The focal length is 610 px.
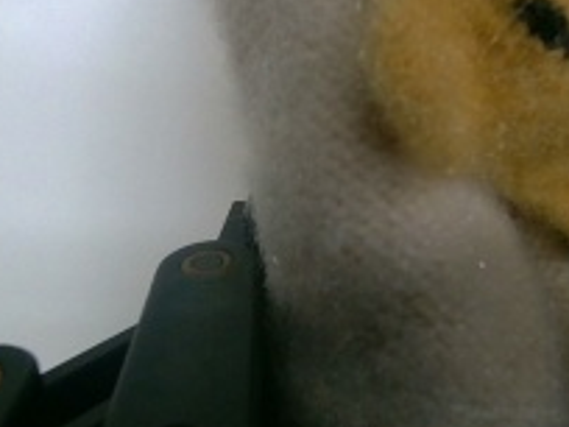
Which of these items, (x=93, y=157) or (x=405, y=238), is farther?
(x=93, y=157)

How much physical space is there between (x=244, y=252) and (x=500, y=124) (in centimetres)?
3.8

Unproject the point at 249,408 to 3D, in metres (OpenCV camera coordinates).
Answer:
(-0.003, 0.018, 0.059)

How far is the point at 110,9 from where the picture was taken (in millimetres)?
150

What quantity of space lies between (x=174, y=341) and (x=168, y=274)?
0.01 m

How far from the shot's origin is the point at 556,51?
60 millimetres

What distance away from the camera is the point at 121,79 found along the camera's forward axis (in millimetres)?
150

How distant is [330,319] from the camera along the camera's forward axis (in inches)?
2.73

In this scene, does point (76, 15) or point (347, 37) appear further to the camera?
point (76, 15)

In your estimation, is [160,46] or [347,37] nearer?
[347,37]

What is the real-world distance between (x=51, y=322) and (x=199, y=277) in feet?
0.27

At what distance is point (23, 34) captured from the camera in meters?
0.15

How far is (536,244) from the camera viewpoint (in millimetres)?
71

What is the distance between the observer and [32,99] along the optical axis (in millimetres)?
148

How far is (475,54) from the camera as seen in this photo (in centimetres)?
6.2

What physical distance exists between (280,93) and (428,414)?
0.128 feet

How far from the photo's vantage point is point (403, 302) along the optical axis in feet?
0.21

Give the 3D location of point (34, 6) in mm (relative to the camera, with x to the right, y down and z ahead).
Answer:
(-57, -48, 147)

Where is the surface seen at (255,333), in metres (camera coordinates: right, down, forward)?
(-0.003, 0.013, 0.070)

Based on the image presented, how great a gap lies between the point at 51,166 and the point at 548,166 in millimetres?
117
